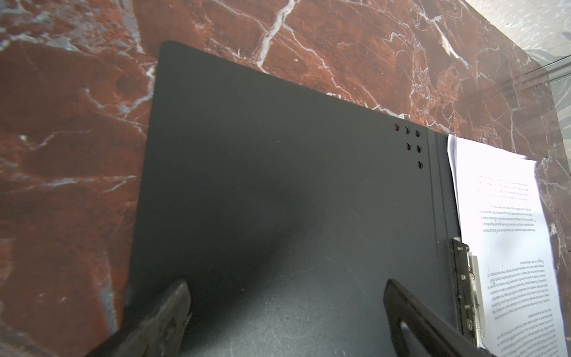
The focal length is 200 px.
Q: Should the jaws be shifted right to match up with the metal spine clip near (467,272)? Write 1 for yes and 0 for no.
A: 1
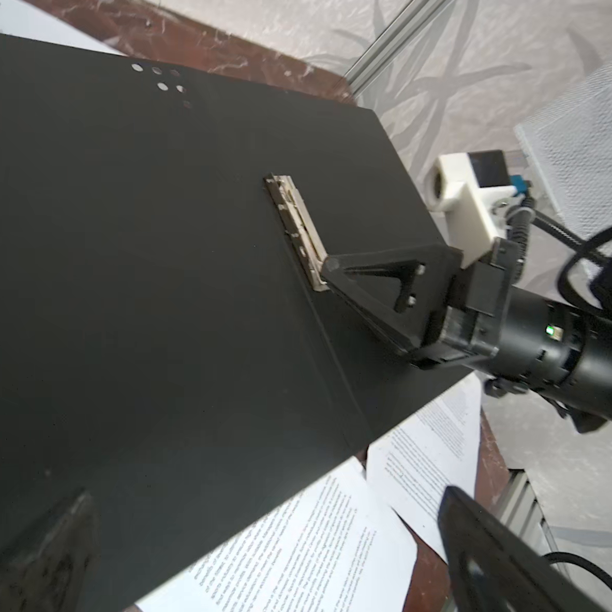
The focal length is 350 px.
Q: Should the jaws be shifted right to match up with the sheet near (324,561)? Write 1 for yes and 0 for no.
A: 1
